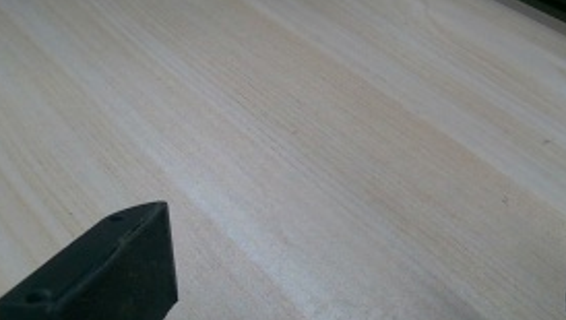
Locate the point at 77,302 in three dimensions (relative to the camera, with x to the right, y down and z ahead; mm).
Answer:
(-27, 19, 62)

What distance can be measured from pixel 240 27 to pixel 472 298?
5.50 inches

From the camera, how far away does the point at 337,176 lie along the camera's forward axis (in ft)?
0.465

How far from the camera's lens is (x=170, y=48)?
185 mm

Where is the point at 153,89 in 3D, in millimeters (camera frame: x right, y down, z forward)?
(-46, -25, 169)

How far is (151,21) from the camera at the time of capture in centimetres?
19.6

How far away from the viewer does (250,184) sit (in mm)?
140

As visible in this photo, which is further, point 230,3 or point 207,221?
point 230,3

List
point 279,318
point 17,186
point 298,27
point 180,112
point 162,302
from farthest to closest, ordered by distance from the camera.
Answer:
point 298,27
point 180,112
point 17,186
point 279,318
point 162,302

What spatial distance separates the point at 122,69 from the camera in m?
0.176

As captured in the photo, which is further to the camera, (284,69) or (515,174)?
(284,69)

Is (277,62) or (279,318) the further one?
(277,62)

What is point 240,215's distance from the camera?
13.3cm

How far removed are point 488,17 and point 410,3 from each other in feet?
0.120

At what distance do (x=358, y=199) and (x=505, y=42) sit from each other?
0.363 feet

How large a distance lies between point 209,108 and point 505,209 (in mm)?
104

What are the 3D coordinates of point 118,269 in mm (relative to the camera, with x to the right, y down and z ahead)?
(-25, 17, 71)

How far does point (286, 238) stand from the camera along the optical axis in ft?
0.418

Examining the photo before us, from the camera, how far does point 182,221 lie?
132 mm

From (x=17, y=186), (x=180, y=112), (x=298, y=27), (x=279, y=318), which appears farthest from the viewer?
(x=298, y=27)

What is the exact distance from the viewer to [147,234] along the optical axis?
8.1 centimetres

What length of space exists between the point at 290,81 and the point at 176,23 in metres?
0.059
